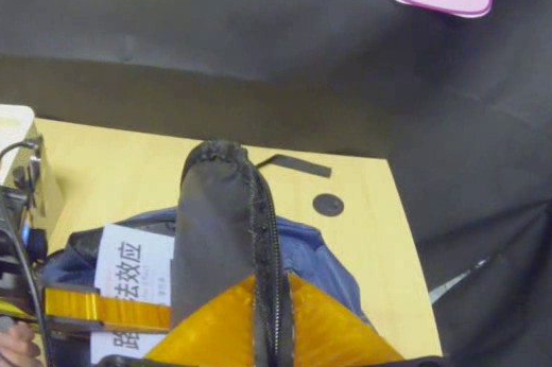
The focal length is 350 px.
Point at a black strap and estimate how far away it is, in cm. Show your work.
Location: (291, 164)
Endpoints: (263, 160), (331, 170)
Size in pixels = sqrt((331 - 263)^2 + (170 - 160)^2) = 69 px
Real size ≈ 13.5 cm
Distance from the camera = focal length * real size / size in pixels = 350 * 13.5 / 69 = 68.5 cm
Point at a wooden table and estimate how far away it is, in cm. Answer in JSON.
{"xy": [117, 167], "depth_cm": 63.1}
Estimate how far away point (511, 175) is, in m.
0.619
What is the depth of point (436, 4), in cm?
43.8
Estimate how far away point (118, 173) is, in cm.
61.8
